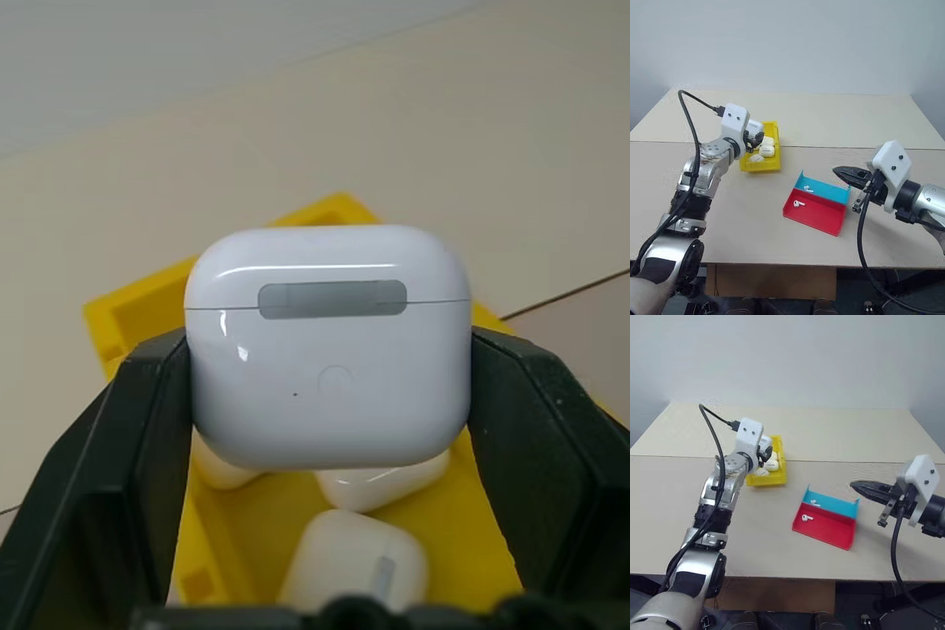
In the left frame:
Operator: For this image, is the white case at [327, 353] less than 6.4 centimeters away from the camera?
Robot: No.
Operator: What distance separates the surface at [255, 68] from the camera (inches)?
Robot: 17.9 inches.
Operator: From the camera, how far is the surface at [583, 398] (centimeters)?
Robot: 7.2 centimeters.
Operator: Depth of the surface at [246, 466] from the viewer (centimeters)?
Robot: 8.9 centimeters.
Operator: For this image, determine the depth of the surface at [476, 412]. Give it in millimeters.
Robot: 94 millimeters.
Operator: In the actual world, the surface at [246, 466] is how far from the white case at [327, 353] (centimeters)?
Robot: 2.5 centimeters.
